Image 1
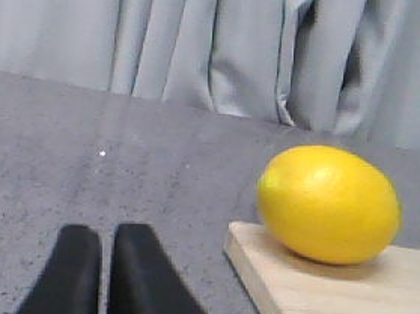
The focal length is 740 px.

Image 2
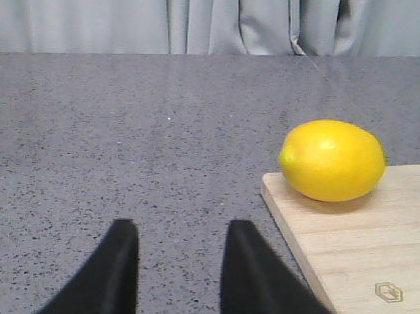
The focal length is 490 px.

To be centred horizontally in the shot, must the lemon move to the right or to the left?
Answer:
Left.
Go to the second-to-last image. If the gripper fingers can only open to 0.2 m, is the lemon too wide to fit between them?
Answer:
No.
